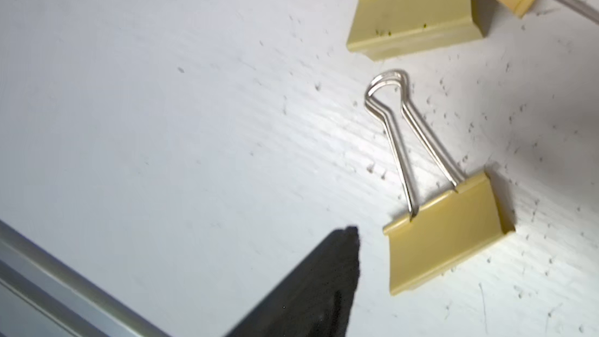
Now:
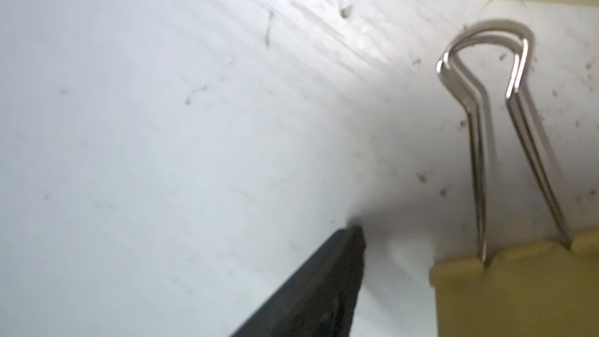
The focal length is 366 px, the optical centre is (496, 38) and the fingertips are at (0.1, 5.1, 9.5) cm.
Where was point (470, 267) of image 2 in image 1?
[404, 219]
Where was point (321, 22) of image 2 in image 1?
[308, 95]
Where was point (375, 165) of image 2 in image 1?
[344, 168]
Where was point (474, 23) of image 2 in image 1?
[377, 75]
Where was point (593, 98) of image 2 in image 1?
[449, 99]
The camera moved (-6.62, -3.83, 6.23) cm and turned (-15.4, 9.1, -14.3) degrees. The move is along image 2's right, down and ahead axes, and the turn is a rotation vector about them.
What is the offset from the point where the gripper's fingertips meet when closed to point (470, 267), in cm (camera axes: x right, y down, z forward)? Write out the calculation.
Same point in image 1: (404, 219)
Lens distortion: small
Corrected for the turn = (404, 219) rotated by (15.4, -9.1, 14.3) degrees = (320, 83)
Shift in y = 83 - 267 = -184 px
Pixels from centre = 83 - 38 = 45 px
Depth = (focal length * move down - pixels from centre * move ahead) / shift = (366 * (-3.83) - 45 * 6.23) / (-184) = (-1401.78 - 280.35) / (-184) = -1682.13 / (-184) = 9.1 cm
Right of the camera ≈ -0.7 cm
Down from the camera ≈ 5.3 cm
From the fingertips = (right, down, depth) - fingertips = (-0.7, 5.3, 9.1) - (0.1, 5.1, 9.5) = (-0.8, 0.2, -0.4) cm
If I closed now, would that point be between the fingertips? yes
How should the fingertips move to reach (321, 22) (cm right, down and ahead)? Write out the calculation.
Same point in image 1: (308, 95)
Lens distortion: small
Corrected for the turn = (308, 95) rotated by (15.4, -9.1, 14.3) degrees = (228, -64)
Shift in x = 228 - 321 = -93 px
Pixels from centre = 228 - 496 = -268 px
Depth = (focal length * move right - pixels from centre * move ahead) / shift = (366 * (-6.62) - (-268) * 6.23) / (-93) = (-2422.92 - (-1669.64)) / (-93) = -753.28 / (-93) = 8.1 cm
Right of the camera = (x - centre x) * depth / focal length = (321 - 496) * 8.1 / 366 = -3.9 cm
Down from the camera = (y - centre y) * depth / focal length = (22 - 38) * 8.1 / 366 = -0.4 cm
From the fingertips = (right, down, depth) - fingertips = (-3.9, -0.4, 8.1) - (0.1, 5.1, 9.5) = (-4.0, -5.5, -1.4) cm
If I closed now, would that point be between the fingertips? no
